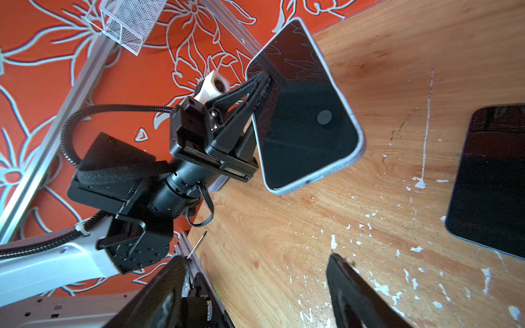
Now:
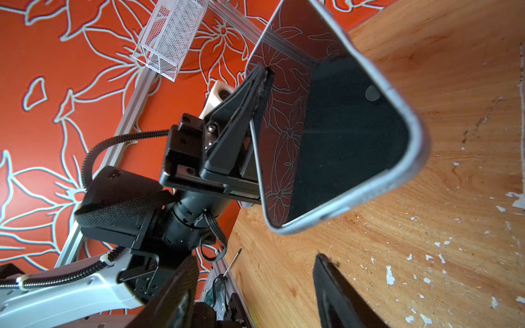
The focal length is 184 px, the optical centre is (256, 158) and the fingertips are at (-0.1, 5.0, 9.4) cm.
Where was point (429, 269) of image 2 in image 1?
[361, 234]
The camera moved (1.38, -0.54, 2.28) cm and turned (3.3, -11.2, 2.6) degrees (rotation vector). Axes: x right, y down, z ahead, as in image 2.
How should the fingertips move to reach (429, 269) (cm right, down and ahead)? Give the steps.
Match in image 1: (361, 234)
Lens distortion: small
With the camera's turn undone = (361, 234) rotated by (-3.3, 11.2, -2.6) degrees = (424, 253)
Disparity in y = 253 - 269 = -16 px
Pixels from centre = 253 - 158 = 95 px
Depth = (focal length × move down - pixels from centre × move ahead) / disparity = (184 × (-0.54) - 95 × 2.28) / (-16) = (-99.36 - 216.6) / (-16) = -315.96 / (-16) = 19.7 cm
Right of the camera ≈ 18.6 cm
Down from the camera ≈ 11.1 cm
From the fingertips = (right, down, depth) - fingertips = (18.6, 11.1, 19.7) - (-0.1, 5.0, 9.4) = (18.7, 6.1, 10.3) cm
Would closing now pinch that exact spot? no
